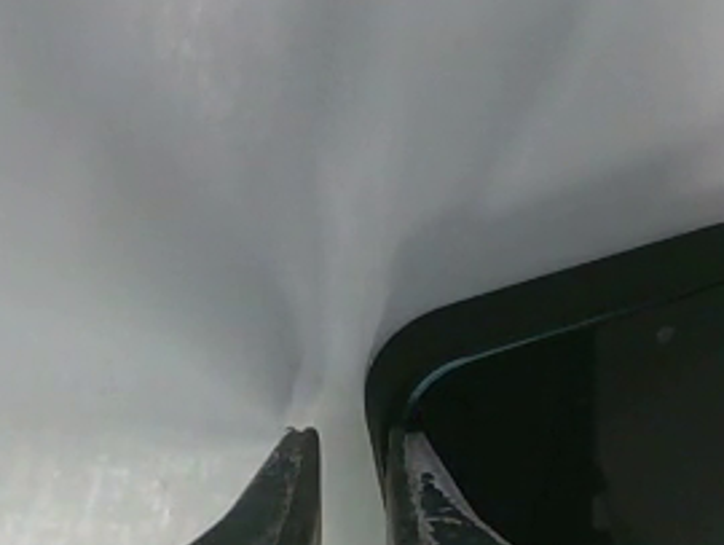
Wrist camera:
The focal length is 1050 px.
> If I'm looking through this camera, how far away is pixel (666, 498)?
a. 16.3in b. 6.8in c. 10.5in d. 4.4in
b.
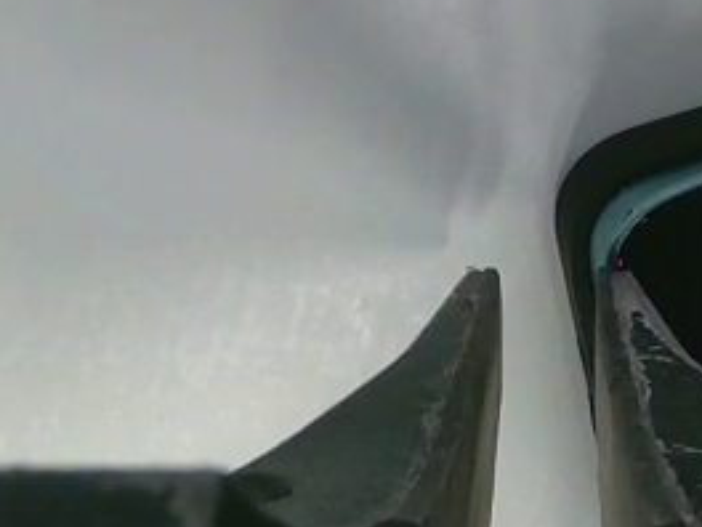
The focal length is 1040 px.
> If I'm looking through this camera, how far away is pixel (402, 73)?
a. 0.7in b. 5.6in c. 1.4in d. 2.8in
b.
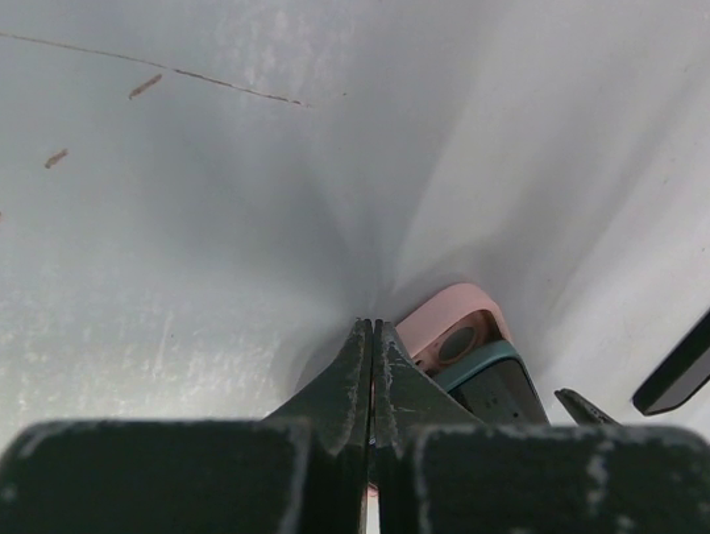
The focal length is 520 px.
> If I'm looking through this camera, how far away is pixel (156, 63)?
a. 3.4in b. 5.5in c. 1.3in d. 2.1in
a.
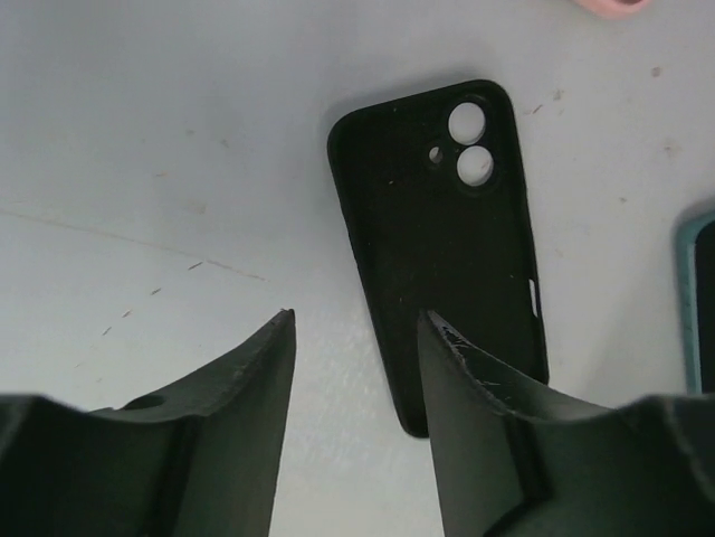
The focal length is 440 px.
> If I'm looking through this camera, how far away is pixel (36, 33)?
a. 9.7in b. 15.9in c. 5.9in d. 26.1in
c.
